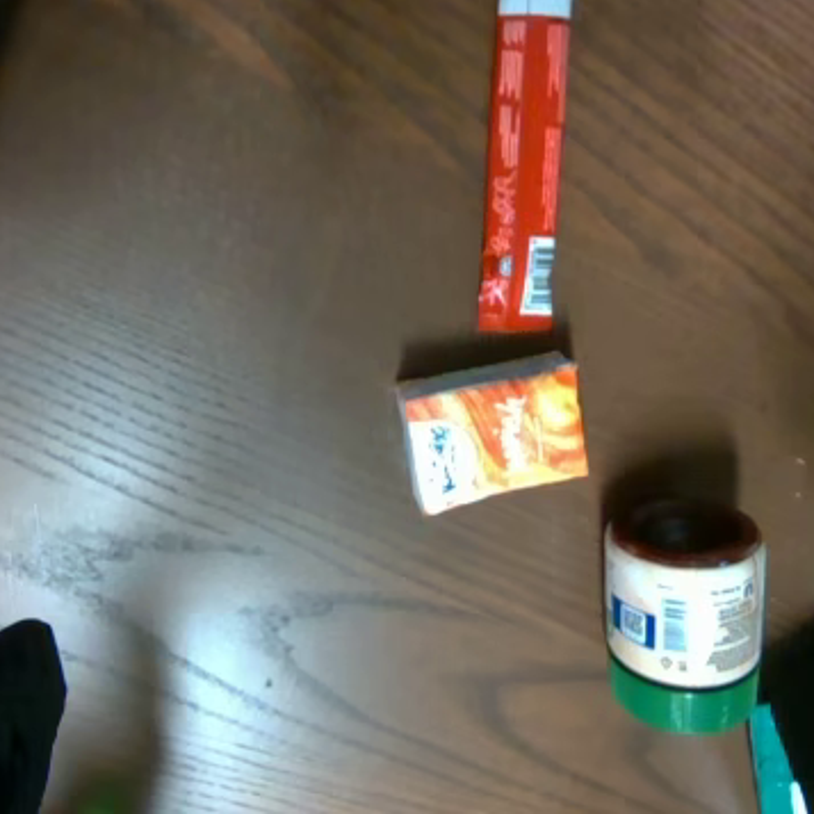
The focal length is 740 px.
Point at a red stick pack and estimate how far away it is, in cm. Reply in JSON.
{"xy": [530, 76], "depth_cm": 28.8}
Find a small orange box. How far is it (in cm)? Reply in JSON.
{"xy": [493, 416], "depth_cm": 29.7}
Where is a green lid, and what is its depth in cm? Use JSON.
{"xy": [676, 710], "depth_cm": 31.8}
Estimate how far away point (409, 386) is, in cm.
30.4
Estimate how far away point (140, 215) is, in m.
0.28
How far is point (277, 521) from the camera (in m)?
0.33
